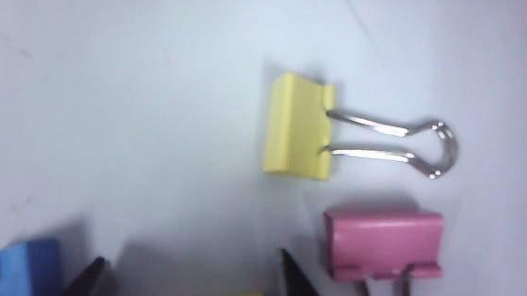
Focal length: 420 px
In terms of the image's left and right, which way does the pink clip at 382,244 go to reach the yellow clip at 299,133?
left
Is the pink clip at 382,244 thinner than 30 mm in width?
Yes.
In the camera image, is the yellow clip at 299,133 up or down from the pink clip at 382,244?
up
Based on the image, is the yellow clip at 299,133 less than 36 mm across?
Yes.
